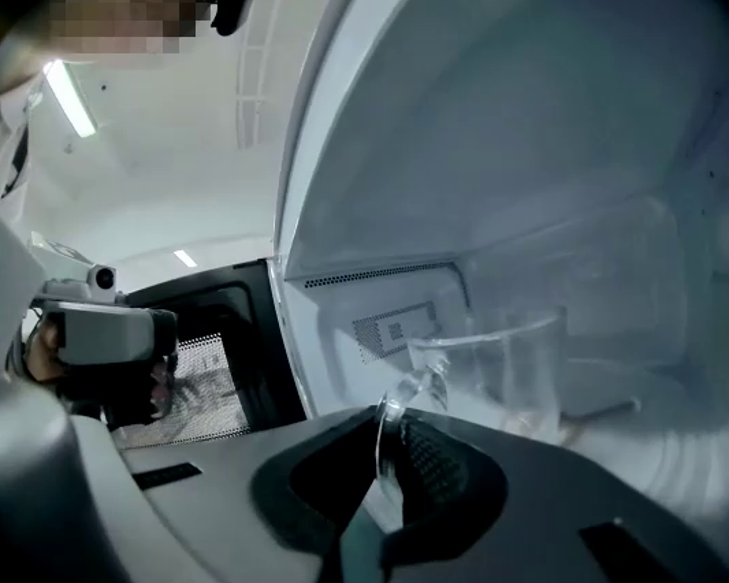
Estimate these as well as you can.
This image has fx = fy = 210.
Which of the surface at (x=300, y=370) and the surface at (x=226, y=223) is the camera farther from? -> Of the two, the surface at (x=300, y=370) and the surface at (x=226, y=223), the farther is the surface at (x=226, y=223).
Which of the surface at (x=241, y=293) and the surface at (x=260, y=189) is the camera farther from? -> Of the two, the surface at (x=241, y=293) and the surface at (x=260, y=189), the farther is the surface at (x=260, y=189).
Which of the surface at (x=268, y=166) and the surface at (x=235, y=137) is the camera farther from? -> Of the two, the surface at (x=268, y=166) and the surface at (x=235, y=137), the farther is the surface at (x=268, y=166).
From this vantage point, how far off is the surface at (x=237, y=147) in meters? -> The photo places the surface at (x=237, y=147) at a depth of 2.11m.
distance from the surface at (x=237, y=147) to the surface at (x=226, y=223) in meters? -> The distance of the surface at (x=237, y=147) from the surface at (x=226, y=223) is about 0.97m.
